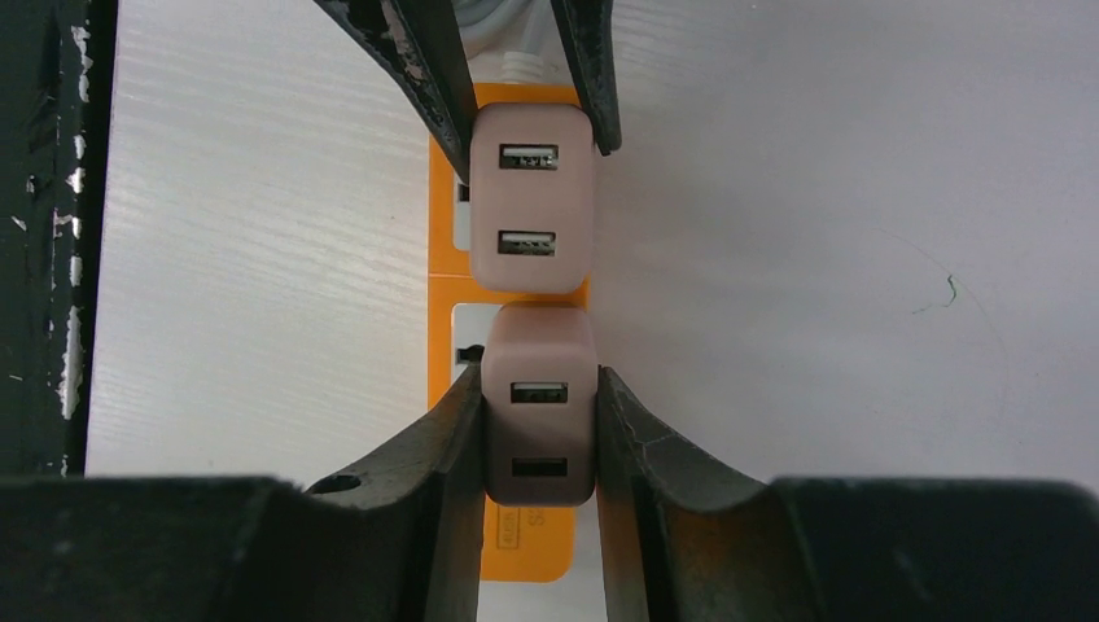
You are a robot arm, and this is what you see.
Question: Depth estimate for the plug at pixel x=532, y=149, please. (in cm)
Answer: About 11.6 cm.

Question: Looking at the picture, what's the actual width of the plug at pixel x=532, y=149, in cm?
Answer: Close to 2.6 cm.

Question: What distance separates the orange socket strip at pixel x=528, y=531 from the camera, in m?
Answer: Looks like 0.177 m.

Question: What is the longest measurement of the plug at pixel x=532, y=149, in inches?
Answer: It's 1.5 in long.

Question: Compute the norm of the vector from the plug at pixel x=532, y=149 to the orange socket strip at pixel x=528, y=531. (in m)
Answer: About 0.120 m, straight-line.

